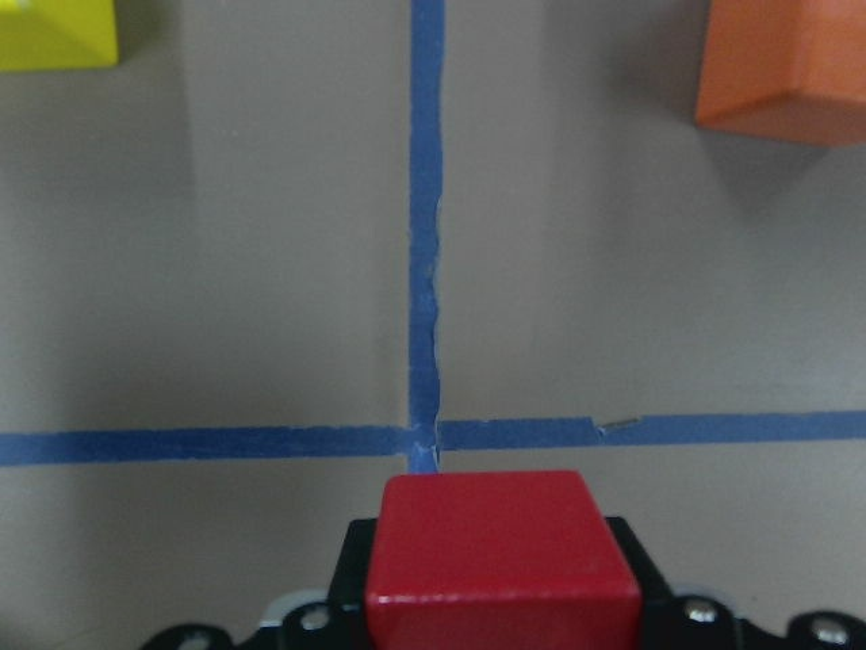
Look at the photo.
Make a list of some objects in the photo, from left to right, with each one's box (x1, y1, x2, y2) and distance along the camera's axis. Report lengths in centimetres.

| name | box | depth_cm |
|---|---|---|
| yellow block | [0, 0, 118, 70] | 14.4 |
| orange block | [697, 0, 866, 146] | 15.4 |

